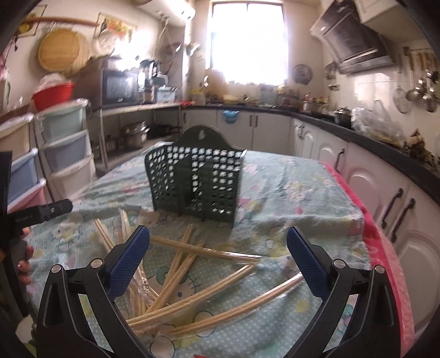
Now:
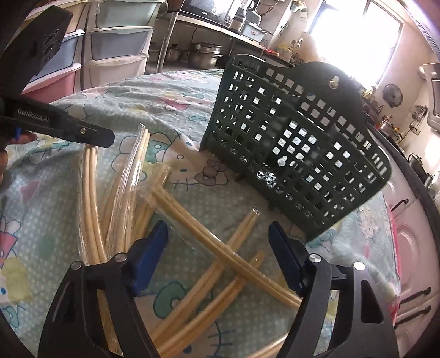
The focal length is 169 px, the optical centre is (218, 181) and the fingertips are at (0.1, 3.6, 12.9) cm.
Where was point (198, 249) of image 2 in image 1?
[168, 249]
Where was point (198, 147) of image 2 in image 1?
[153, 209]
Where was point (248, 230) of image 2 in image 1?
[189, 234]
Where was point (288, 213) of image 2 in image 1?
[212, 217]
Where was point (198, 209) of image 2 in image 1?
[162, 234]
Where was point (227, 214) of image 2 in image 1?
[177, 232]
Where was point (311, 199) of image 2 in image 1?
[224, 204]
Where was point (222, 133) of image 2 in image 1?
[160, 196]
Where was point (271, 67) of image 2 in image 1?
[169, 145]
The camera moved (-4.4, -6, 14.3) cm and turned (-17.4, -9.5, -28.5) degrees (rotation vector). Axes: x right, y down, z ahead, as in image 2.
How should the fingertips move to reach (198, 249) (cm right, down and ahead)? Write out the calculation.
In image 1: (168, 249)
Lens distortion: small
With the camera's turn undone = (168, 249) rotated by (17.4, 9.5, 28.5) degrees = (186, 173)
Parallax in y = 173 - 249 = -76 px
Pixels from centre = 173 - 181 = -8 px
Depth = (focal length * move down - pixels from centre * move ahead) / parallax = (169 * (-6) - (-8) * 14.3) / (-76) = (-1014 - (-114.4)) / (-76) = -899.6 / (-76) = 11.8 cm
Right of the camera: about -1.5 cm
Down from the camera: about 5.0 cm
Offset = (right, down, depth) - fingertips = (-1.5, 5.0, 11.8) - (0.1, 3.6, 12.9) = (-1.6, 1.4, -1.1) cm
If I closed now, would that point be between the fingertips? maybe
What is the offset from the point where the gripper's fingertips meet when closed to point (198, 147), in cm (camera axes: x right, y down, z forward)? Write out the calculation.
In image 1: (153, 209)
Lens distortion: small
With the camera's turn undone = (153, 209) rotated by (17.4, 9.5, 28.5) degrees = (189, 132)
Parallax in y = 132 - 147 = -15 px
Pixels from centre = 132 - 181 = -49 px
Depth = (focal length * move down - pixels from centre * move ahead) / parallax = (169 * (-6) - (-49) * 14.3) / (-15) = (-1014 - (-700.7)) / (-15) = -313.3 / (-15) = 20.9 cm
Right of the camera = (x - centre x) * depth / focal length = (198 - 218) * 20.9 / 169 = -2.5 cm
Down from the camera = (y - centre y) * depth / focal length = (147 - 181) * 20.9 / 169 = -4.2 cm
Offset = (right, down, depth) - fingertips = (-2.5, -4.2, 20.9) - (0.1, 3.6, 12.9) = (-2.6, -7.8, 8.0) cm
If I closed now, would that point be between the fingertips? no
